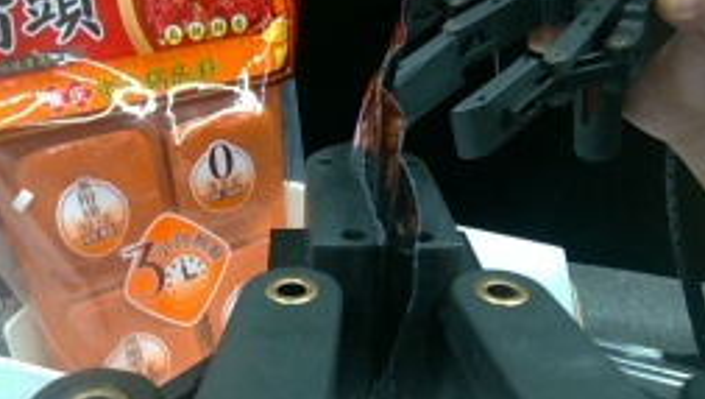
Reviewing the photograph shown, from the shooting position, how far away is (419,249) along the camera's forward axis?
3.29 inches

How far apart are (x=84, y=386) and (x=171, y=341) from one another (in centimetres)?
25.7

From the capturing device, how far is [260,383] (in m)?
0.060

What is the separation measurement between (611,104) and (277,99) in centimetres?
17.2

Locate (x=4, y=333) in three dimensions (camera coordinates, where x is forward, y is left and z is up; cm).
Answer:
(27.7, 16.7, -6.4)

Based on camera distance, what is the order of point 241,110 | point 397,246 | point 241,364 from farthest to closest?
point 241,110 > point 397,246 > point 241,364

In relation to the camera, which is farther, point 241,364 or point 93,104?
point 93,104

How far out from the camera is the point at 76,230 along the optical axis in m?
0.264

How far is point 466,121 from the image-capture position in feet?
0.755

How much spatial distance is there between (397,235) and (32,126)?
8.54 inches

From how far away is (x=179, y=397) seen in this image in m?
0.064

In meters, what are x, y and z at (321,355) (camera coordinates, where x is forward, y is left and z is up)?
(0.065, 0.003, -0.017)

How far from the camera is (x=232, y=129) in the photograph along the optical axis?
30.5cm

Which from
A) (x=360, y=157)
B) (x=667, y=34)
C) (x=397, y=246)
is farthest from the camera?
(x=667, y=34)

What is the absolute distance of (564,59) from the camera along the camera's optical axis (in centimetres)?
23.4

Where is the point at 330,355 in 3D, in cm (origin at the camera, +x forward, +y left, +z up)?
(6.5, 0.2, -1.7)

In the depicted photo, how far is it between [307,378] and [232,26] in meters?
0.264

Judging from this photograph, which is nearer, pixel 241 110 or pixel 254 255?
pixel 241 110

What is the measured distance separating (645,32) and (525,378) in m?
0.224

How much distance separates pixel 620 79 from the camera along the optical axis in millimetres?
244

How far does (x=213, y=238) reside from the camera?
0.313 metres

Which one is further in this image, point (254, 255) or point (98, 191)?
point (254, 255)
